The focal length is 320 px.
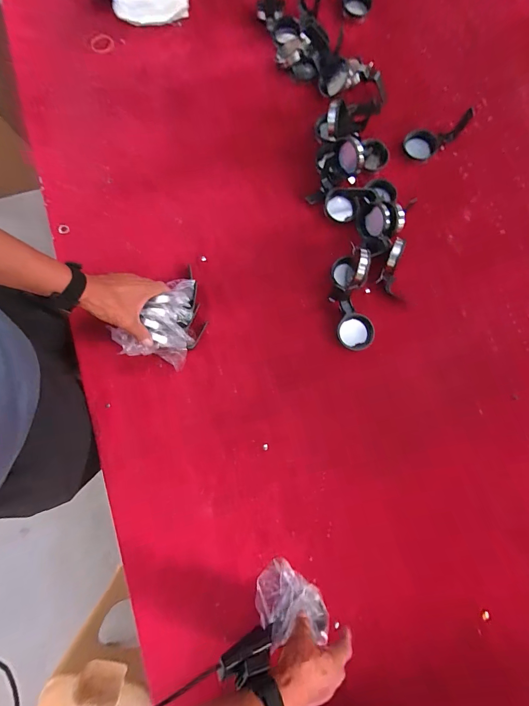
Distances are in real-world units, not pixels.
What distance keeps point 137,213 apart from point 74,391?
392mm

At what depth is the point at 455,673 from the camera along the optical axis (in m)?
0.56

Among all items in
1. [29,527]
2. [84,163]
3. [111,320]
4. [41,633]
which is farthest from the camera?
[29,527]

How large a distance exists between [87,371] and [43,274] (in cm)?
23.3

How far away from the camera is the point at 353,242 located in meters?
0.66

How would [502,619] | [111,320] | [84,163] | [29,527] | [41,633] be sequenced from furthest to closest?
[29,527] → [41,633] → [84,163] → [502,619] → [111,320]

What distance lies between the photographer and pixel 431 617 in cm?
57.3

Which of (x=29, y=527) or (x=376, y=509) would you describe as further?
(x=29, y=527)

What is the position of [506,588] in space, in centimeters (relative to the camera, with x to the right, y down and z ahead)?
(43.1, 41.8, 56.1)

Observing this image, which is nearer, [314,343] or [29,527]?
[314,343]

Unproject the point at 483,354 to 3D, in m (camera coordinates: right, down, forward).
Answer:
(0.447, 0.003, 0.639)

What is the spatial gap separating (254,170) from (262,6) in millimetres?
439

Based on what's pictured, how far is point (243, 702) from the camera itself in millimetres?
360

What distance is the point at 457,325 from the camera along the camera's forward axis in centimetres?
64.8

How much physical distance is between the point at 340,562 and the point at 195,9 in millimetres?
1263

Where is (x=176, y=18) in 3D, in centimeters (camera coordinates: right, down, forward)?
(-21.2, -81.0, 75.8)

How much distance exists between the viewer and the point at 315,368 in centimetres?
63.0

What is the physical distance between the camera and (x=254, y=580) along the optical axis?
57.1 centimetres

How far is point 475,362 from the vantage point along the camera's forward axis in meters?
0.64

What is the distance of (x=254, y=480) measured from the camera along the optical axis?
0.60 metres

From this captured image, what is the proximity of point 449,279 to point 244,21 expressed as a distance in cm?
78.8

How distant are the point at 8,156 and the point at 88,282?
1344 mm

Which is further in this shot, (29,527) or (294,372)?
(29,527)
